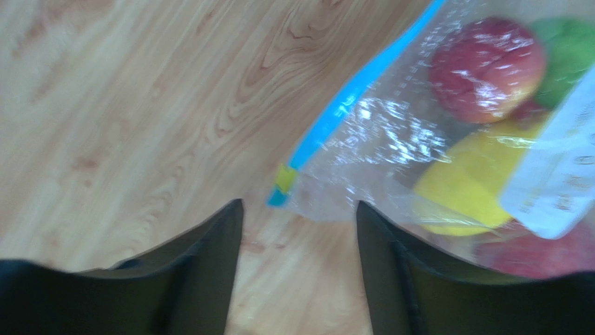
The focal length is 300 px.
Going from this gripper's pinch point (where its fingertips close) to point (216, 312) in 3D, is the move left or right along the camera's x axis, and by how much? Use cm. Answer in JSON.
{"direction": "left", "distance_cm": 2.0}

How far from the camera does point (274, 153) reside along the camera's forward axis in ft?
0.964

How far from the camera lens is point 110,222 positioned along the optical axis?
1.006 feet

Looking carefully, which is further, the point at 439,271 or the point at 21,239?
the point at 21,239

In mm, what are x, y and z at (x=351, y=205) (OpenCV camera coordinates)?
(48, 34, 293)

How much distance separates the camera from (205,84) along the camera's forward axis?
28.7cm

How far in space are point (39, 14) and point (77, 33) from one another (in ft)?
0.125

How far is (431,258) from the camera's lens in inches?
3.16

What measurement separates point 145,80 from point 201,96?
0.056m

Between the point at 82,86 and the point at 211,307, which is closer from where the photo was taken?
the point at 211,307

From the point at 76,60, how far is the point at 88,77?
0.019 meters

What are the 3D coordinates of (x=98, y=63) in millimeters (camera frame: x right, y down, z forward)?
(-195, -102, 286)

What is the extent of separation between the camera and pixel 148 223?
0.306 metres

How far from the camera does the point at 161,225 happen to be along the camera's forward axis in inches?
12.04

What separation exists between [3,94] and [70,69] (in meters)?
0.073

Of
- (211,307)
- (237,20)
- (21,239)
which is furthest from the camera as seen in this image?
(21,239)

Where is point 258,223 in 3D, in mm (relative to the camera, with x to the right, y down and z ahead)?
(-43, 53, 302)

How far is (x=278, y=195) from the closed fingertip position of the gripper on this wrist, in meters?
0.151

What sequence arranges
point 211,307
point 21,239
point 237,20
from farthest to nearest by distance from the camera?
point 21,239, point 237,20, point 211,307

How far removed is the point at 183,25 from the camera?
28.0cm

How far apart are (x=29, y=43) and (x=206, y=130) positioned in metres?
0.186

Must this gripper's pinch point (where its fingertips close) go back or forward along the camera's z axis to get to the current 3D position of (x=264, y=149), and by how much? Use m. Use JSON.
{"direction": "forward", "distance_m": 0.144}

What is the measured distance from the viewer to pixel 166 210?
304 millimetres

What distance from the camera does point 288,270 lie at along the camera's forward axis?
309 millimetres

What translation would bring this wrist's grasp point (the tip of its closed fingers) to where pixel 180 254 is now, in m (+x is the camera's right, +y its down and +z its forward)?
(-0.032, 0.004, -0.068)

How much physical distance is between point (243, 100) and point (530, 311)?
0.281m
